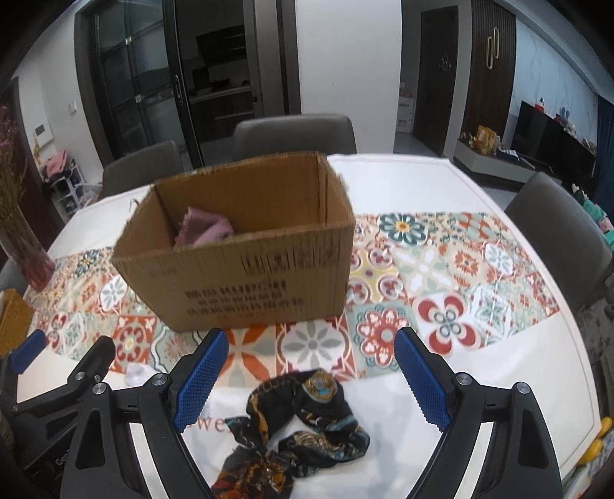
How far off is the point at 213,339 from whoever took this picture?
Approx. 3.9 in.
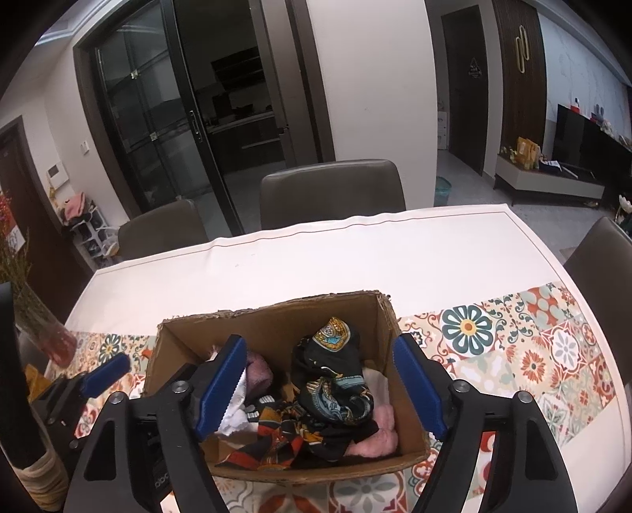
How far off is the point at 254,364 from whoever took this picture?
Approx. 10.1 in.
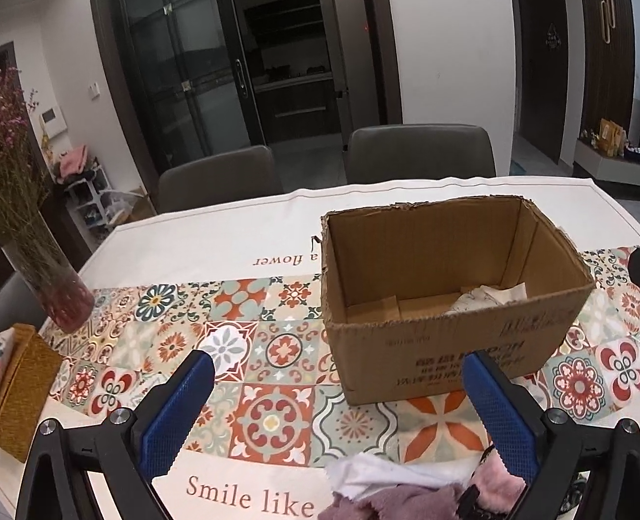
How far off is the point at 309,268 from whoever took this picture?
Approx. 19.7 in.
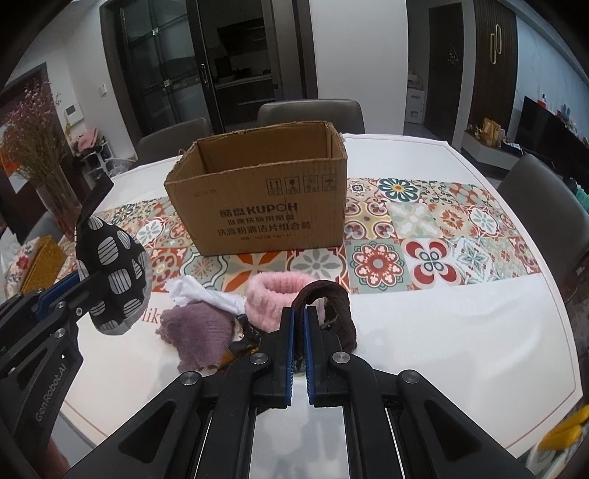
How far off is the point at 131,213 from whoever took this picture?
Approx. 20.2 in.
